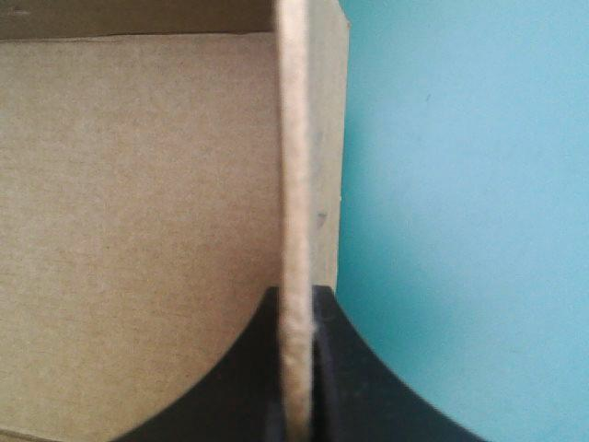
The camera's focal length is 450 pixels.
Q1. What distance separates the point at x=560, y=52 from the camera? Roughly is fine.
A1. 21 centimeters.

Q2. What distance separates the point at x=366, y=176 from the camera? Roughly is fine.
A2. 22 centimeters.

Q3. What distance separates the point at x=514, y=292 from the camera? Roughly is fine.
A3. 21 centimeters.

